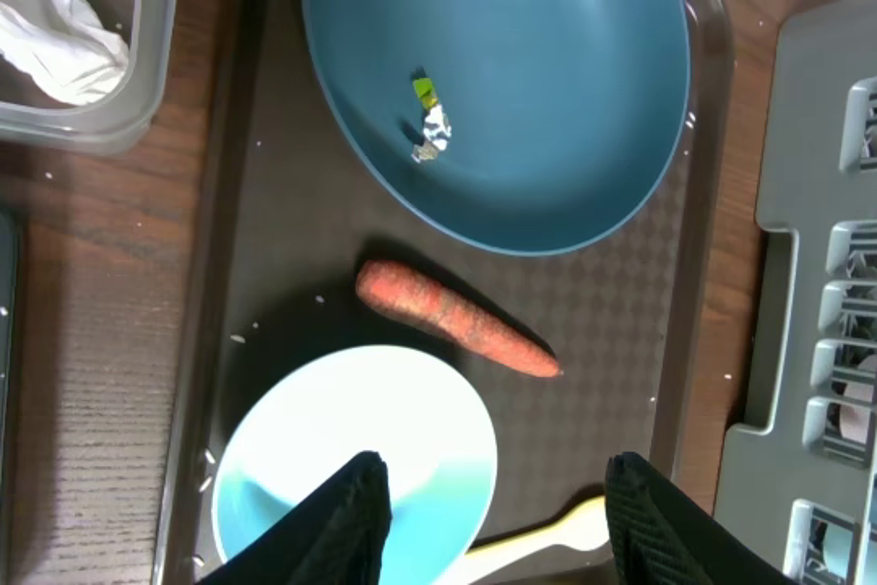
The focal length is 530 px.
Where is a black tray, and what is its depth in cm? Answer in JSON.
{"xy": [301, 216], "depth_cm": 24.4}
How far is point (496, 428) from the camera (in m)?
0.304
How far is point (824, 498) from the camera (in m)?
0.342
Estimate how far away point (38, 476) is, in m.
0.207
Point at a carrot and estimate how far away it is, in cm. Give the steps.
Pixel: (398, 291)
Endpoints: (452, 339), (470, 301)
Size in pixels = √((470 − 452)² + (339 − 301)²) = 42 px
Physical size ≈ 2.1 cm
Depth = focal length × physical size / size in pixels = 530 × 2.1 / 42 = 26.5 cm
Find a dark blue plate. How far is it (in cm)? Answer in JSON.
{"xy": [557, 73], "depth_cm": 30.3}
